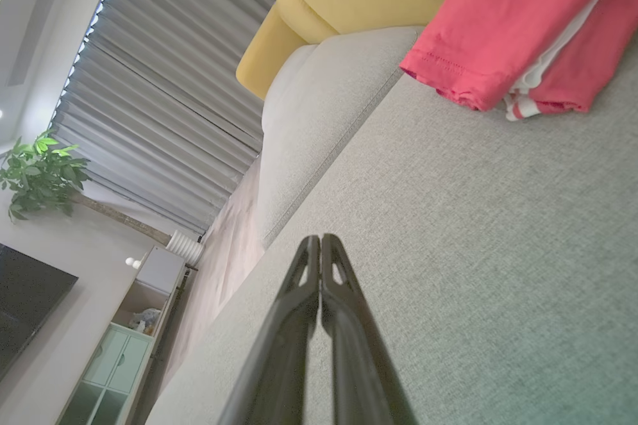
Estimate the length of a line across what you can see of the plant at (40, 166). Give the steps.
Actual size ~ 68.7 cm
Opposite edges: (38, 135), (45, 210)
Size in the image = sqrt((45 - 38)**2 + (210 - 135)**2) = 75 px
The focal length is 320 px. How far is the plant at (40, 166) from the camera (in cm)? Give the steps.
Depth = focal length * actual size / size in the image = 320 * 68.7 / 75 = 293.1 cm
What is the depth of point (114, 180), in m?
3.71
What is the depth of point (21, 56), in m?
2.76
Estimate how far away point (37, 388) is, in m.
1.89
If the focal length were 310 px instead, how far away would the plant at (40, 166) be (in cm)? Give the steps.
Depth = focal length * actual size / size in the image = 310 * 68.7 / 75 = 284.0 cm
